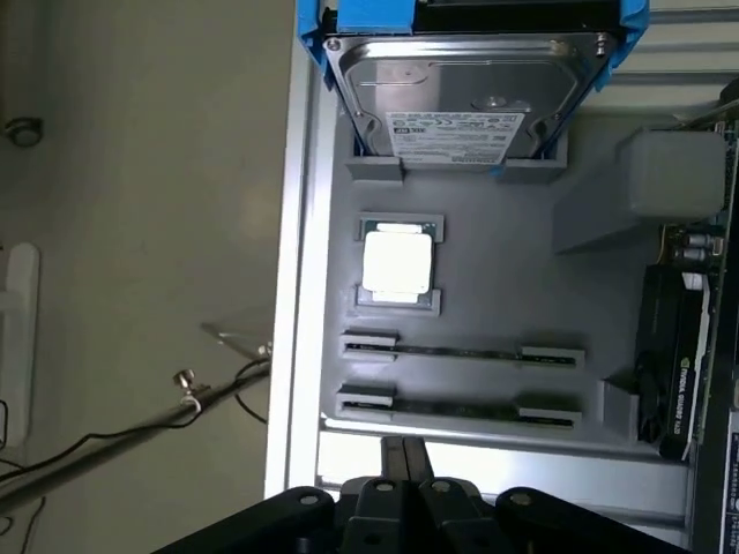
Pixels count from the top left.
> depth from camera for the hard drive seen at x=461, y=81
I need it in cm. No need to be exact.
17 centimetres
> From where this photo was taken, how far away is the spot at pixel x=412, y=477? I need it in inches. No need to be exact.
5 inches
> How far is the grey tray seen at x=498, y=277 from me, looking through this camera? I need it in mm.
288 millimetres
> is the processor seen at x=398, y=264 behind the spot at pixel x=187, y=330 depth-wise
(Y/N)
N
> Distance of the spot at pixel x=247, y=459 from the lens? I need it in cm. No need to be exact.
119 centimetres
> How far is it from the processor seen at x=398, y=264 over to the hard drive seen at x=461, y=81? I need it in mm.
131 millimetres
